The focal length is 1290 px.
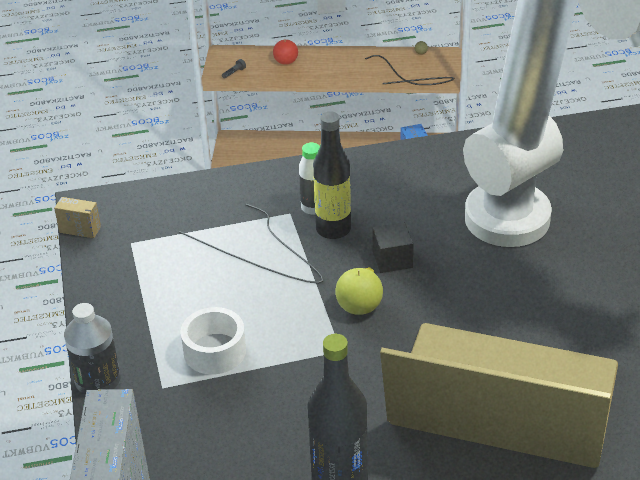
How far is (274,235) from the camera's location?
2179mm

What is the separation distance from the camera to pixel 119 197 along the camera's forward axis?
2275 millimetres

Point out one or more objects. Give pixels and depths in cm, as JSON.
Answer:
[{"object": "bottle", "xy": [337, 419], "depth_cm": 161.6}]

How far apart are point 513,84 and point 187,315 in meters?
0.62

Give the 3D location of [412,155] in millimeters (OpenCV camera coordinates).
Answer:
(168, -153, 2339)

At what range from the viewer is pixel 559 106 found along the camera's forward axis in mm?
3979

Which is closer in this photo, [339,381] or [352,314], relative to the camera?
[339,381]

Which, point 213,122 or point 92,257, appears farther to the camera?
point 213,122

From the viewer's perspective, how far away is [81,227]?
2183 millimetres

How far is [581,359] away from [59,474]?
4.831ft

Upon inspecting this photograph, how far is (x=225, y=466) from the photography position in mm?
1815

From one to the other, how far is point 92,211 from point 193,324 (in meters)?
0.32

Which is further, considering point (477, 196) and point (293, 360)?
point (477, 196)

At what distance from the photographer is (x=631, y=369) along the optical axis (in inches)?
75.95

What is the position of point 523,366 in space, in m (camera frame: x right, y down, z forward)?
(0.304, 0.189, 1.924)

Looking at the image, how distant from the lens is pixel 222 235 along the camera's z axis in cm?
218.8

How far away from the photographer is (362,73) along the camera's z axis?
3591 mm

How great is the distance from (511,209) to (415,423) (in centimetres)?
45.9
